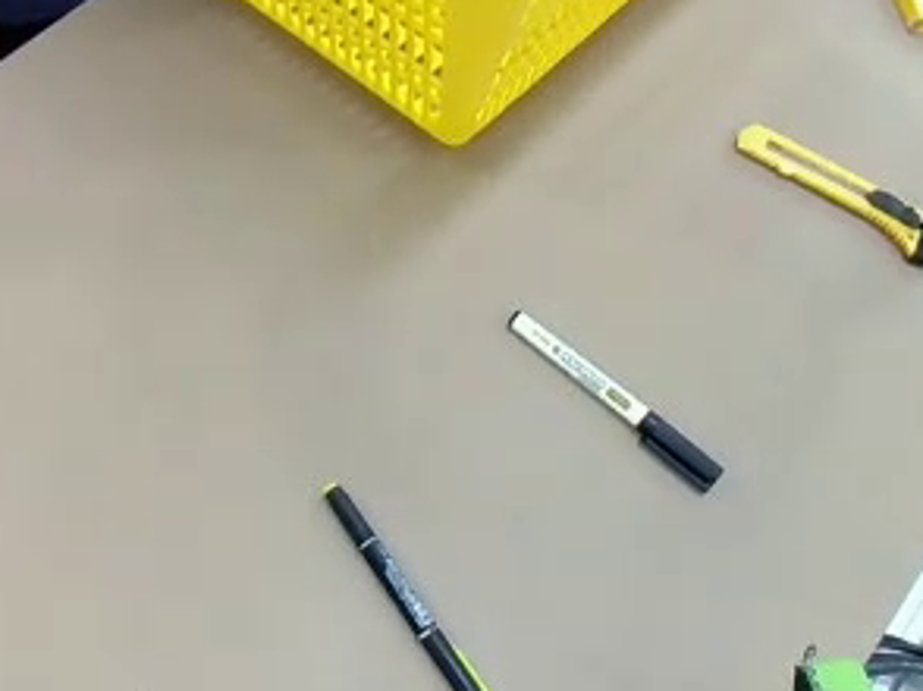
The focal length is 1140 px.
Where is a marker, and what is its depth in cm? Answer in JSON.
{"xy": [695, 466], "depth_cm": 56.9}
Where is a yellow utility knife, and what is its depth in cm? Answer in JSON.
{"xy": [918, 237], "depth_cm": 64.4}
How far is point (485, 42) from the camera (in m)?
0.531
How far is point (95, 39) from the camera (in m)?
0.667
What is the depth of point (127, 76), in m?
0.655
